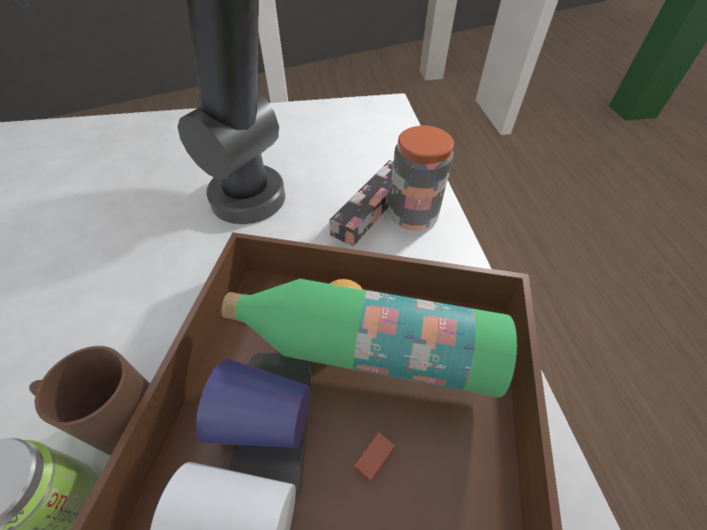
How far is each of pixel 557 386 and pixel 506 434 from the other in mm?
1128

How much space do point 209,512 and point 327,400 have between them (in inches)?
6.65

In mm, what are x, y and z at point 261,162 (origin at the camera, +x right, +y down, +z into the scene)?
(-151, -166, 623)

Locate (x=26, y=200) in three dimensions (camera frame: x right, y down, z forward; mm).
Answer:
(-589, -115, 688)

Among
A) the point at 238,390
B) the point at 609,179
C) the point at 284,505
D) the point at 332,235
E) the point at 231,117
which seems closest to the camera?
the point at 284,505

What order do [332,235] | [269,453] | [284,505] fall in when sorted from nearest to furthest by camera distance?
[284,505], [269,453], [332,235]

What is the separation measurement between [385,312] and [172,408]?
10.46 inches

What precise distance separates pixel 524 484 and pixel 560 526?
6.9 cm

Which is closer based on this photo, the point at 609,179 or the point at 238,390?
the point at 238,390

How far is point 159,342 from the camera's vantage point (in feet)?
1.669

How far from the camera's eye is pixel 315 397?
1.506 ft

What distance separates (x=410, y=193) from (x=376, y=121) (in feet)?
1.178

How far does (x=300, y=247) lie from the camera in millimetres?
521

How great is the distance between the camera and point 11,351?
0.500m

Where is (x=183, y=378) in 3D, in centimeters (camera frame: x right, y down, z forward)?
(-19.8, 13.2, 44.5)

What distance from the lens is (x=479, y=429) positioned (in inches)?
17.18

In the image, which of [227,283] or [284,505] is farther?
[227,283]

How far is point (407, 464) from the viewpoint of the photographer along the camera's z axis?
413mm

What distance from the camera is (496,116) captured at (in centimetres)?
245.0

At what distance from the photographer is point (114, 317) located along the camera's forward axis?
533 millimetres

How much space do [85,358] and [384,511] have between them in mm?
343

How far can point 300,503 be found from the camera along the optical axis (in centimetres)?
39.0

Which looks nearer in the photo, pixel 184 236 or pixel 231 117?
pixel 231 117
